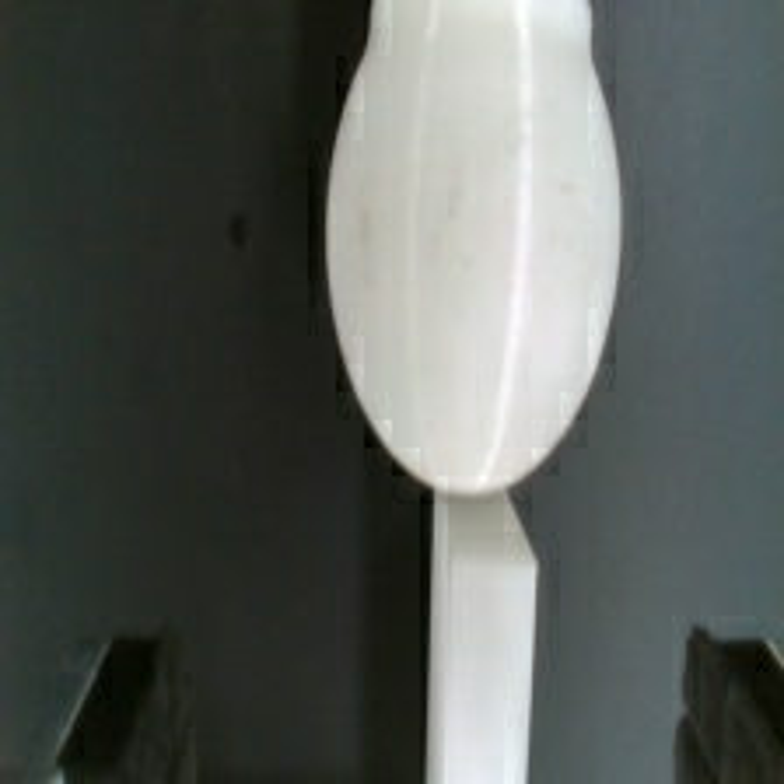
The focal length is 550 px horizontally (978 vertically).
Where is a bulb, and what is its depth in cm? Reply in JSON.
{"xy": [484, 246], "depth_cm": 9.8}
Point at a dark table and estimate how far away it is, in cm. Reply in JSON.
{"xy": [141, 351], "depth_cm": 15.0}
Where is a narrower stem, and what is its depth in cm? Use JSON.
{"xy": [481, 631], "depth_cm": 13.3}
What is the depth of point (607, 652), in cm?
17.1
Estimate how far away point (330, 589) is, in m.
0.162
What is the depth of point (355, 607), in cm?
16.3
